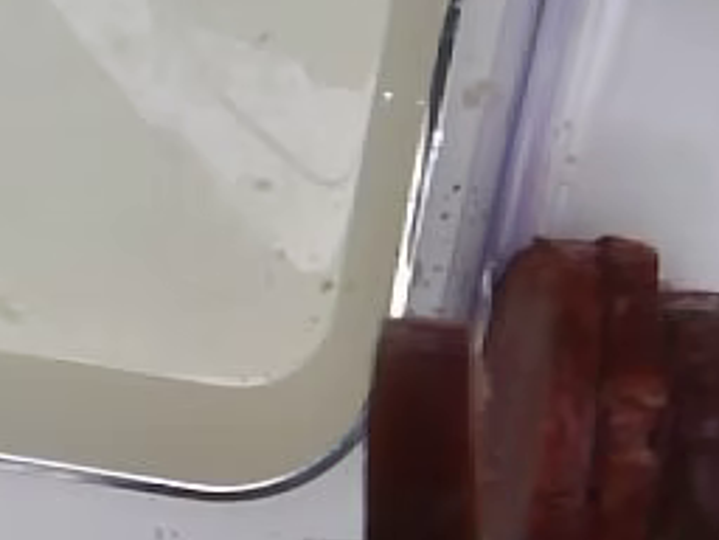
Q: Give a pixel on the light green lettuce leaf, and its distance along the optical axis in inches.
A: I can't spot any light green lettuce leaf.
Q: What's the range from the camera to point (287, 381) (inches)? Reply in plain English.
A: 10.2 inches.
